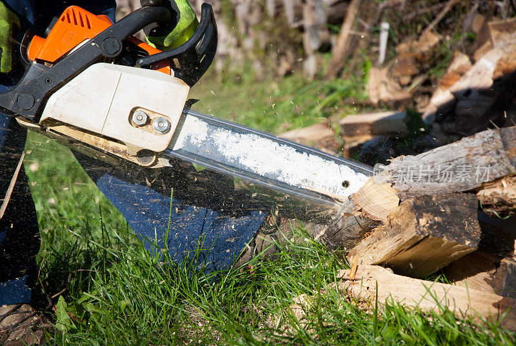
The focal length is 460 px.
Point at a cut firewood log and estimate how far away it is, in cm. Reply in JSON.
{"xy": [422, 235], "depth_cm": 68.9}
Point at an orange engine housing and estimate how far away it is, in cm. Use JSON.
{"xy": [76, 34], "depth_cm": 85.7}
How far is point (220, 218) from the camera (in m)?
0.967
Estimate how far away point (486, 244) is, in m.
0.803
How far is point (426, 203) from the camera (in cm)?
70.9
